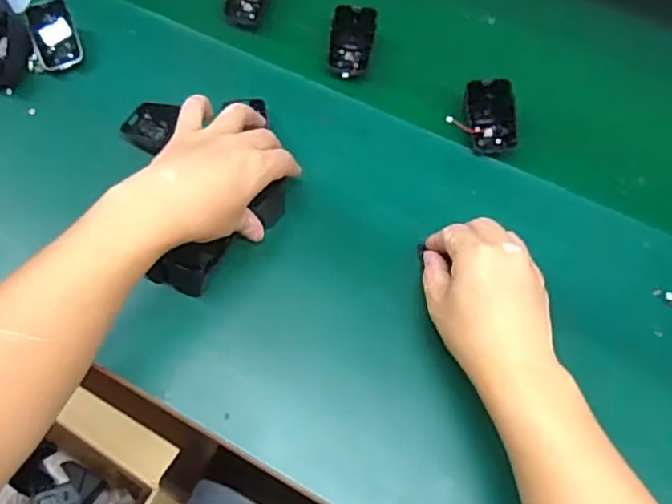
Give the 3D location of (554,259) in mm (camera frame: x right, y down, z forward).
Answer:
(188, 7, 569)

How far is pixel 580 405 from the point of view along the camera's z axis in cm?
42.1

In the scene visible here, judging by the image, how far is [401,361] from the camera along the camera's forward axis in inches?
21.01

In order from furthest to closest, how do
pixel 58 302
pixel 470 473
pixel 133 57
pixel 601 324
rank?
pixel 133 57 > pixel 601 324 > pixel 470 473 > pixel 58 302

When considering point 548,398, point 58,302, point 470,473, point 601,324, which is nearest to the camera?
point 58,302

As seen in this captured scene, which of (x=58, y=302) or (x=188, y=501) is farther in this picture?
(x=188, y=501)

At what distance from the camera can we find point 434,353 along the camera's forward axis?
535 millimetres

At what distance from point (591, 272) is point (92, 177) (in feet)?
1.56

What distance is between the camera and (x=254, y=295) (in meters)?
0.54

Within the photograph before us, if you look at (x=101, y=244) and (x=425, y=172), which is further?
(x=425, y=172)

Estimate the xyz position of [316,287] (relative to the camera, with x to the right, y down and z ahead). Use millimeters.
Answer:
(-21, 32, 557)

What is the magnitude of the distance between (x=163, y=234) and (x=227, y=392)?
0.16 meters

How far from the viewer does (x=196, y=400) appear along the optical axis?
49.1 cm

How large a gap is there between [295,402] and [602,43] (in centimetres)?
48.4

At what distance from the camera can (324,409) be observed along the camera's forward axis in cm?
50.9

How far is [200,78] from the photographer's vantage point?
0.63 m

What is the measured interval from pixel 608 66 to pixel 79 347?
1.921 ft

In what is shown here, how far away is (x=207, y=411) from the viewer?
0.49 metres

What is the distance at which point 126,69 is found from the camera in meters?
0.62

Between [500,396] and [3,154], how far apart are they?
1.666ft

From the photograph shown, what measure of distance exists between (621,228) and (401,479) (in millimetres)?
294

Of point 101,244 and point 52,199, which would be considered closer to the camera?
point 101,244

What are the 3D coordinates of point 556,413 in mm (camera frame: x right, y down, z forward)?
(138, 104, 411)
